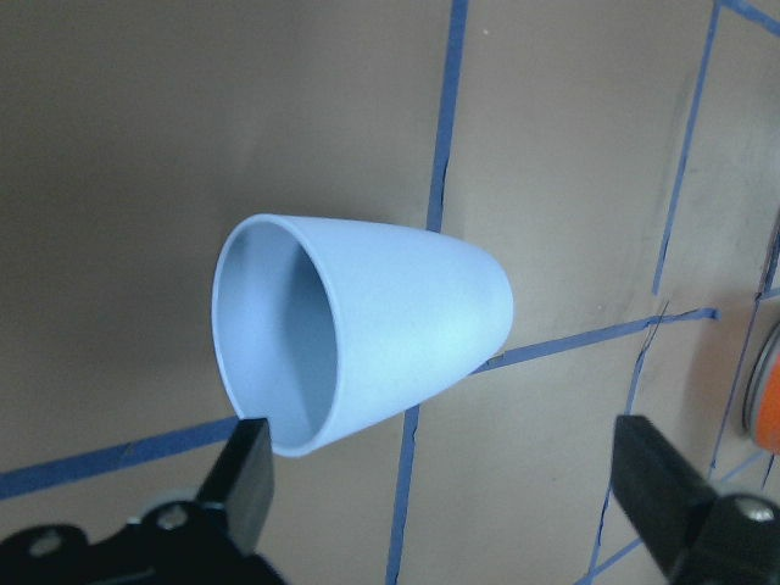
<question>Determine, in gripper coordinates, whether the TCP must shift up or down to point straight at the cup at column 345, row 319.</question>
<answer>up</answer>
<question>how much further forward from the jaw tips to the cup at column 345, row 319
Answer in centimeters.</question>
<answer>around 1.3 centimeters</answer>
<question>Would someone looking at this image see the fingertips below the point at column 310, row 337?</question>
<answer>yes</answer>
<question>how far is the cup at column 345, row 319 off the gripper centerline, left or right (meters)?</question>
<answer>left by 0.028 meters</answer>
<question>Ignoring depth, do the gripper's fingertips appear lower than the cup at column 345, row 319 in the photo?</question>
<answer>yes</answer>
